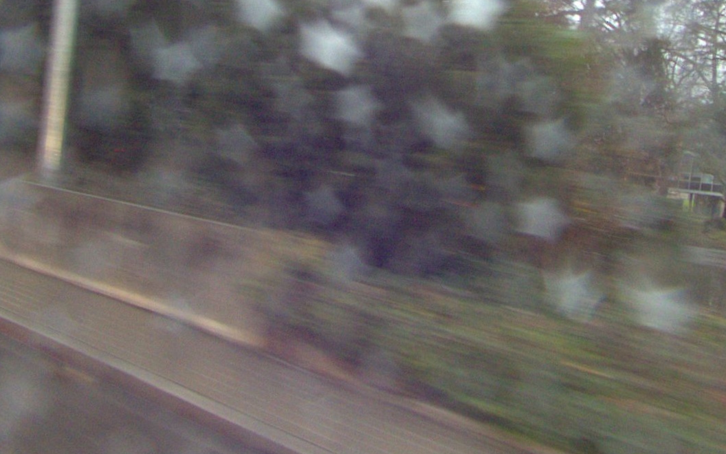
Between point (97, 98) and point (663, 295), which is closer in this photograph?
point (663, 295)

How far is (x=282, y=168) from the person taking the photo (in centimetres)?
622

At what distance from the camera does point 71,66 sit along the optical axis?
8390 mm

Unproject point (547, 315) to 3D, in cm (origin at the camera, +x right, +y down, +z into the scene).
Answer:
(140, 64, 524)

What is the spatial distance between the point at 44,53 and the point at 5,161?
1748mm

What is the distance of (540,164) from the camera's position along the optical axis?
6.01 m

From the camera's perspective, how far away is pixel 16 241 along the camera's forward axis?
22.1ft

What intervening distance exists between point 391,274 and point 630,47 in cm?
379

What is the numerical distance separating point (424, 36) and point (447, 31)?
0.35 m

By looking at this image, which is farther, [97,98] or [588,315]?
[97,98]

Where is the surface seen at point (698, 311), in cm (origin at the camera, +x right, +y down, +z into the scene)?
(313, 75, 648)

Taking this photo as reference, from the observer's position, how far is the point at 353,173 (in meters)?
5.92

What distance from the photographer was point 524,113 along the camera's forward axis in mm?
5952

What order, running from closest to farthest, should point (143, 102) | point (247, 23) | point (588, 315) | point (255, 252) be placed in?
point (255, 252) → point (588, 315) → point (247, 23) → point (143, 102)

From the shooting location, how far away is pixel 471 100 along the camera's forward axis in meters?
5.45

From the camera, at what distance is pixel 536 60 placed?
5.99 m

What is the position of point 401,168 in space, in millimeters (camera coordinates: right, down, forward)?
(343, -516, 6119)

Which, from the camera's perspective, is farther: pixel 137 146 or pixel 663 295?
pixel 137 146

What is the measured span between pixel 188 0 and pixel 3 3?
2.92m

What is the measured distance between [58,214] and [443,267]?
144 inches

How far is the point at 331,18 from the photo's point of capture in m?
5.90

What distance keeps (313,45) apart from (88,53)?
167 inches

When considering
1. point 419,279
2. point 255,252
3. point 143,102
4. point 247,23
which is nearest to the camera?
point 255,252
